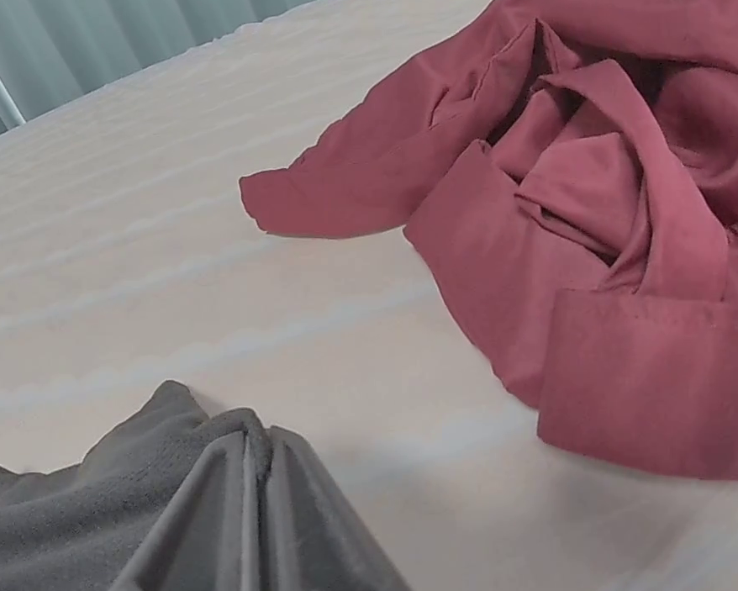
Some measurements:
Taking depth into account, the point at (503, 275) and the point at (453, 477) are 2.9 in apart.
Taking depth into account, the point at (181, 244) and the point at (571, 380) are 10.0 in apart.
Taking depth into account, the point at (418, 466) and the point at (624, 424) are 2.9 in apart.
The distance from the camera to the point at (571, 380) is 5.2 in.
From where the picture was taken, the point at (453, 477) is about 6.3 in away.
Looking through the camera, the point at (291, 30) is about 25.6 in away.
